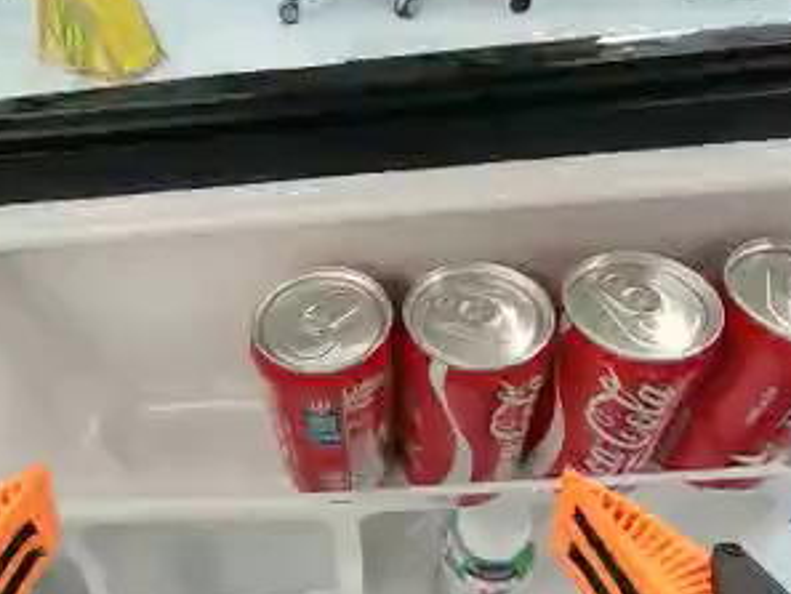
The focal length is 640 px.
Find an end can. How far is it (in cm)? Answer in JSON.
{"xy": [326, 384], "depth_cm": 22.8}
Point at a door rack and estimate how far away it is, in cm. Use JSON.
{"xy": [121, 400], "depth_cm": 33.3}
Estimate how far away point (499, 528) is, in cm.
35.0
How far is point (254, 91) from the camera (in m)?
0.212
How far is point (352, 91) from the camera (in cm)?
20.8
